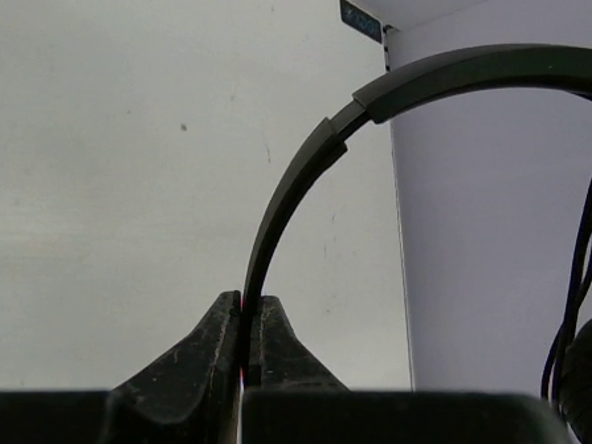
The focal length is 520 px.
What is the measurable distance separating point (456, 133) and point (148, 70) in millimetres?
498

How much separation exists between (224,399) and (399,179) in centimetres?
76.5

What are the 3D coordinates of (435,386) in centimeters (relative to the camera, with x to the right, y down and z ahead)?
(21.2, 25.1, 79.2)

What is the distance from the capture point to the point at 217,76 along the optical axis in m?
0.489

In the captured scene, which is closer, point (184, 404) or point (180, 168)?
point (184, 404)

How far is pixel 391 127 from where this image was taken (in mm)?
763

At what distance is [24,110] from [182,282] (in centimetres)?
17.7

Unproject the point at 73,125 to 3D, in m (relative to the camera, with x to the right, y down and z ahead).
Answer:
(-0.160, -0.069, 0.367)

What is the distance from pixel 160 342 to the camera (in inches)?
16.02

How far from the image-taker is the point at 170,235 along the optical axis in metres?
0.426

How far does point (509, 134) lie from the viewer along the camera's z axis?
0.733 metres

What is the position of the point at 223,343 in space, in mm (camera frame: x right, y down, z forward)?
(-15, 24, 103)

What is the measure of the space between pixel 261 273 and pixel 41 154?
0.927 feet

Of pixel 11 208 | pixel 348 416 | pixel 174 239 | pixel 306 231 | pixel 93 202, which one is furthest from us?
pixel 306 231

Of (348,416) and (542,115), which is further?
(542,115)

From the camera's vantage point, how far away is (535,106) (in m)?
0.714

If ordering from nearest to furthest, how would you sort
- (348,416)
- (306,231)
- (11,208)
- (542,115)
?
(348,416)
(11,208)
(306,231)
(542,115)

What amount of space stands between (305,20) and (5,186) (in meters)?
0.407

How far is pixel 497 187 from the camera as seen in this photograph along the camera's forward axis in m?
0.742

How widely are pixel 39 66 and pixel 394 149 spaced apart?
532mm

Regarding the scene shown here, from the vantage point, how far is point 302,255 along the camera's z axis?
0.567 m

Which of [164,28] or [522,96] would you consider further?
[522,96]

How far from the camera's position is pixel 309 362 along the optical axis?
9.3 centimetres
